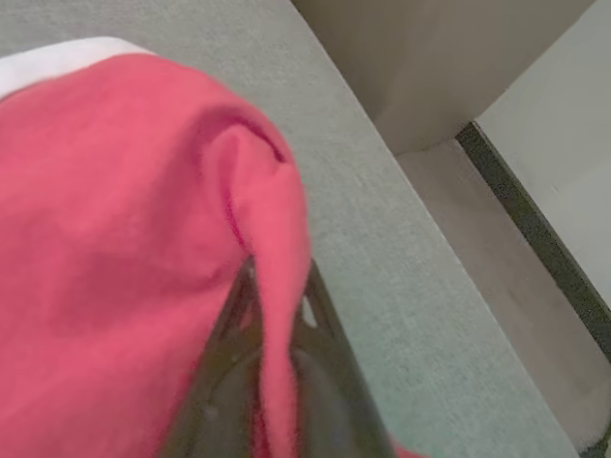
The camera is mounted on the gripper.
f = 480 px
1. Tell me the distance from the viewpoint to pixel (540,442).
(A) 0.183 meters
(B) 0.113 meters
(A) 0.183 meters
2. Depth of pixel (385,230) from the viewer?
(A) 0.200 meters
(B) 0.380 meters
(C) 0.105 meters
(A) 0.200 meters
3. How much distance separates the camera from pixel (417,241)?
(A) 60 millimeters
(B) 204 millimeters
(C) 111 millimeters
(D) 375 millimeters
(B) 204 millimeters
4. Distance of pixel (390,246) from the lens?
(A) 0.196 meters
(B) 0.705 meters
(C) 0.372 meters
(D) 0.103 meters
(A) 0.196 meters
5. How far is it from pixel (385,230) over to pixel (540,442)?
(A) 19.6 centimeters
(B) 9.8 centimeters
(B) 9.8 centimeters
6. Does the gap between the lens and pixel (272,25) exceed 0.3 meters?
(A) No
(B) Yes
(A) No
